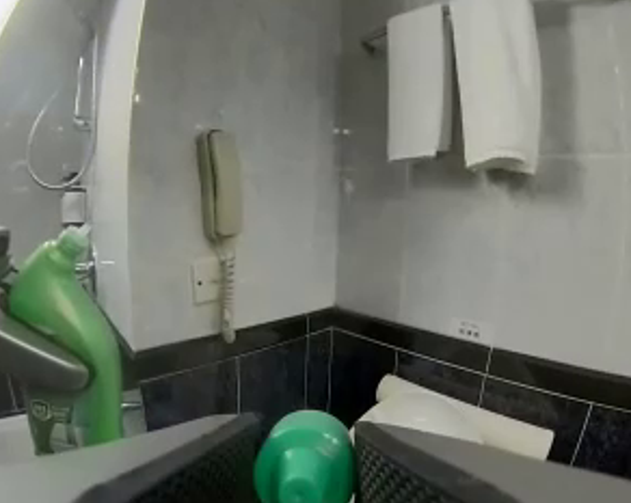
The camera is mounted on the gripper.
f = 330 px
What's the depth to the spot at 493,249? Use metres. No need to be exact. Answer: ~0.64 m
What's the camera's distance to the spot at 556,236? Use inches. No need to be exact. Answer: ~22 in
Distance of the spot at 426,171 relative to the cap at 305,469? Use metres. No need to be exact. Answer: ~0.74 m
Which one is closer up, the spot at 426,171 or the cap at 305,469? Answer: the cap at 305,469
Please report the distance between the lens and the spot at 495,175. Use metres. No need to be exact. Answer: ~0.63 m
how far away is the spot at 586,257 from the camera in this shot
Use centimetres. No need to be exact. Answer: ~51 cm
